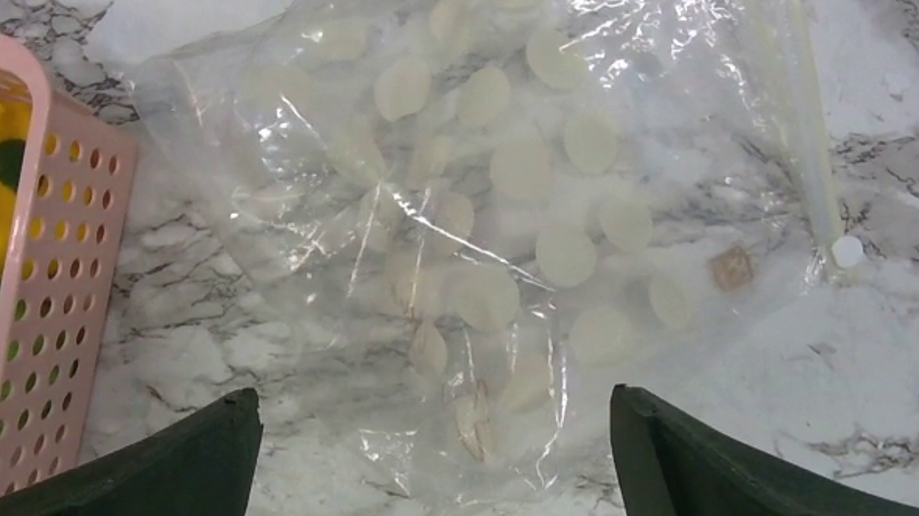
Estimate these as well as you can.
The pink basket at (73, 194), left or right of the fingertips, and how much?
5.5 inches left
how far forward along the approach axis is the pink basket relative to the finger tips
4.1 inches
